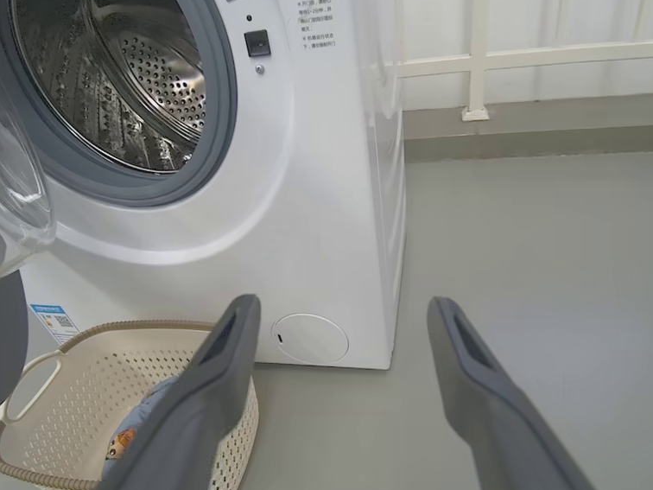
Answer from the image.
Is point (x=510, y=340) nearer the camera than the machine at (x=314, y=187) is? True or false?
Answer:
false
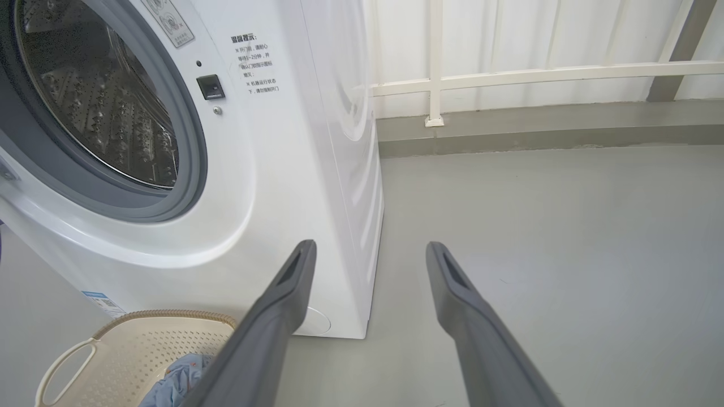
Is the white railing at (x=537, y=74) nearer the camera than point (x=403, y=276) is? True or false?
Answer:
false
